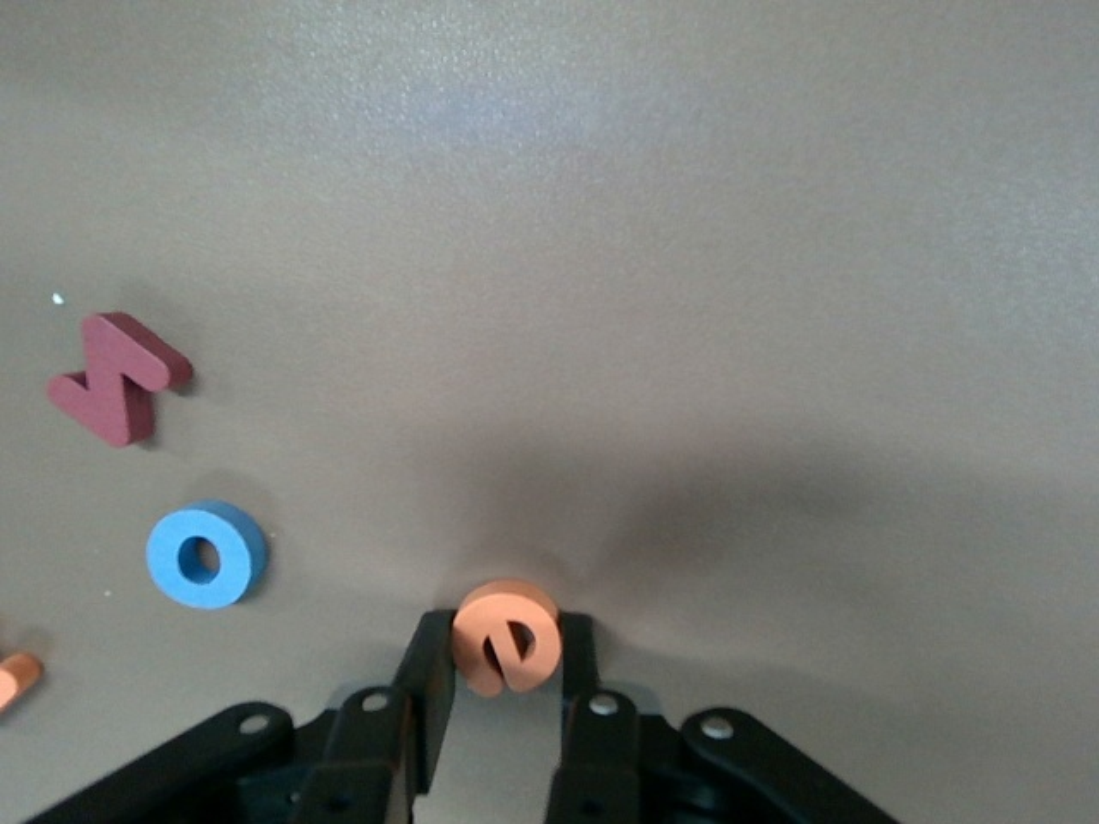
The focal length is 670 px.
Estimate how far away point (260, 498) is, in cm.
15.7
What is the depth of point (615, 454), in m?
0.150
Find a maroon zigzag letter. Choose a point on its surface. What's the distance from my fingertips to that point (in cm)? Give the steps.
Where the fingertips would meet: pixel (509, 656), depth: about 16.4 cm
Maroon zigzag letter: pixel (117, 380), depth: about 14.6 cm
Forward = object depth - fingertip depth = 14.6 - 16.4 = -1.8 cm
Right of the fingertips: about -8.6 cm
Down from the fingertips: about -6.7 cm
Straight-line distance = sqrt(forward^2 + right^2 + down^2) = sqrt((-1.8)^2 + (-8.6)^2 + (-6.7)^2) = 11.0 cm
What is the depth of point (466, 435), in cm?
15.1
